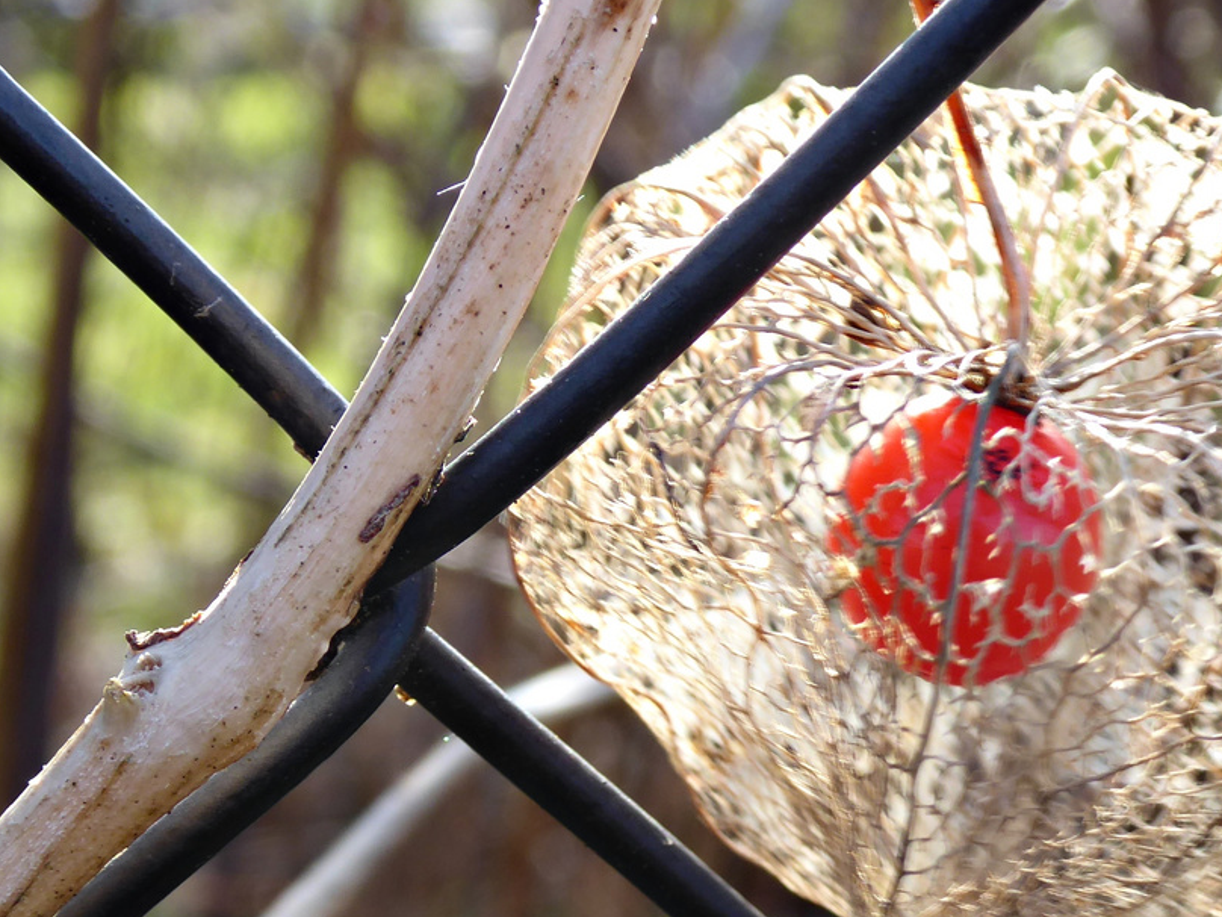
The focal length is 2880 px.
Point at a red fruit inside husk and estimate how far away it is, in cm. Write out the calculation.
Pixel: (992, 527)
Edge pixels: (950, 681), (989, 412)
Size in pixels = sqrt((989 - 950)^2 + (681 - 412)^2) = 272 px
Physical size: about 1.3 cm
Distance = focal length * physical size / size in pixels = 2880 * 1.3 / 272 = 13.8 cm
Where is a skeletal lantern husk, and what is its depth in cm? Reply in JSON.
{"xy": [1201, 491], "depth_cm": 13.7}
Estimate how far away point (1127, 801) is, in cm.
13.8
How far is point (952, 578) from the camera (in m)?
0.136
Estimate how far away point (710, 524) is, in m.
0.136
